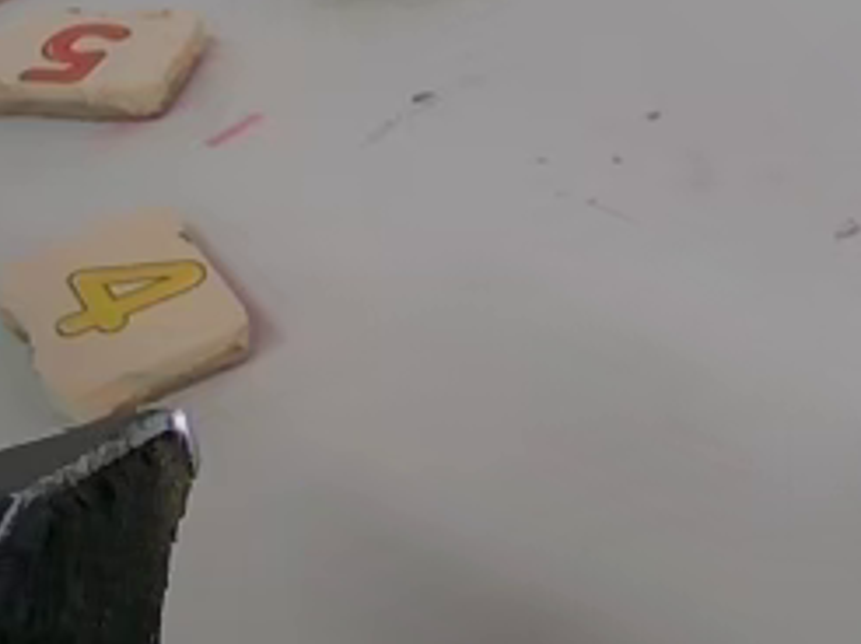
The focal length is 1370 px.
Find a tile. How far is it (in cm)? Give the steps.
Location: (127, 313)
Edges: (34, 357), (214, 270)
Span in the image = √((214 - 34)² + (357 - 270)²) = 200 px
Physical span ≈ 2.5 cm
Distance = focal length × physical span / span in the image = 1370 × 2.5 / 200 = 17.1 cm
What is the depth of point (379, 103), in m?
0.22
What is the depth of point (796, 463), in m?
0.16
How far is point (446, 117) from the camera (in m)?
0.22
